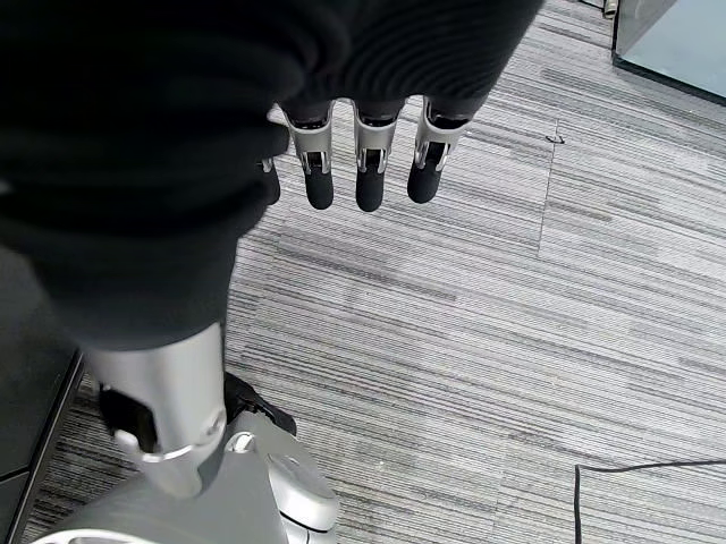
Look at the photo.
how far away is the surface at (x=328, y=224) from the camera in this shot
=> 613mm.
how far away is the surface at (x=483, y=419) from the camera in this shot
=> 560mm.
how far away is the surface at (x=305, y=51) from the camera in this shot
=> 68mm.
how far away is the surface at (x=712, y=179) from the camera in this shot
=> 670mm.
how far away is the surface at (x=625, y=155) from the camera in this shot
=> 667mm.
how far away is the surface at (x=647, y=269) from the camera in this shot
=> 627mm.
